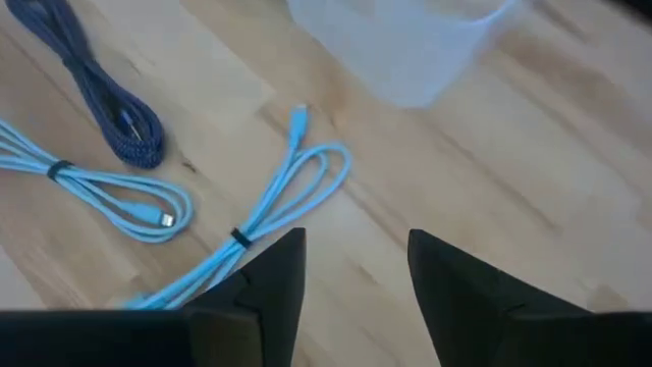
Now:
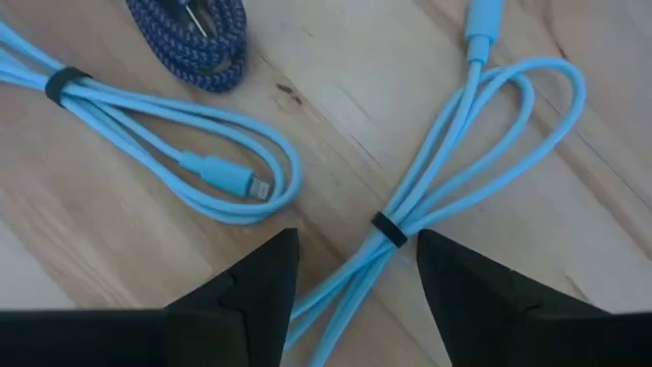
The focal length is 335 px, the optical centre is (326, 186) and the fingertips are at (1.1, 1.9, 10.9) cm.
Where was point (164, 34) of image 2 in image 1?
[117, 139]
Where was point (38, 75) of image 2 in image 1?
[44, 165]
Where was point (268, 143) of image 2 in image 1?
[173, 194]
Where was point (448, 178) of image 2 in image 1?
[276, 209]
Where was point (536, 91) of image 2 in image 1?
[327, 159]
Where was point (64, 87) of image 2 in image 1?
[58, 171]
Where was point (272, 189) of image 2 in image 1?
[175, 219]
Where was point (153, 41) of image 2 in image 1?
[112, 143]
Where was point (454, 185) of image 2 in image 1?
[279, 212]
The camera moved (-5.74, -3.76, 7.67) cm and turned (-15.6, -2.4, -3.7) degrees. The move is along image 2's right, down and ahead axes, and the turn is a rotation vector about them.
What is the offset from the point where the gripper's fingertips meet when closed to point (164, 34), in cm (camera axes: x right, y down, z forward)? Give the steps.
In image 1: (117, 139)
Lens distortion: small
Without the rotation = (117, 139) rotated by (15.6, 2.4, 3.7) degrees = (126, 28)
Parallax in x = 126 − 164 = -38 px
Pixels from centre = 126 − 326 = -200 px
Depth = (focal length × move right − pixels from centre × move ahead) / parallax = (335 × (-5.74) − (-200) × 7.67) / (-38) = (-1922.9 − (-1534)) / (-38) = -388.9 / (-38) = 10.2 cm
Right of the camera = (x − centre x) × depth / focal length = (164 − 326) × 10.2 / 335 = -4.9 cm
Down from the camera = (y − centre y) × depth / focal length = (34 − 186) × 10.2 / 335 = -4.6 cm
From the fingertips = (right, down, depth) − fingertips = (-4.9, -4.6, 10.2) − (1.1, 1.9, 10.9) = (-6.0, -6.5, -0.7) cm
Between the fingers? no
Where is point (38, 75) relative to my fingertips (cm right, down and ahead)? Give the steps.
In image 1: (44, 165)
Lens distortion: small
Without the rotation = (44, 165) rotated by (15.6, 2.4, 3.7) degrees = (55, 53)
Parallax in y = 53 − 75 = -22 px
Pixels from centre = 53 − 186 = -133 px
Depth = (focal length × move down − pixels from centre × move ahead) / parallax = (335 × (-3.76) − (-133) × 7.67) / (-22) = (-1259.6 − (-1020.11)) / (-22) = -239.49 / (-22) = 10.9 cm
Right of the camera = (x − centre x) × depth / focal length = (38 − 326) × 10.9 / 335 = -9.4 cm
Down from the camera = (y − centre y) × depth / focal length = (75 − 186) × 10.9 / 335 = -3.6 cm
From the fingertips = (right, down, depth) − fingertips = (-9.4, -3.6, 10.9) − (1.1, 1.9, 10.9) = (-10.5, -5.5, 0.0) cm
Between the fingers? no
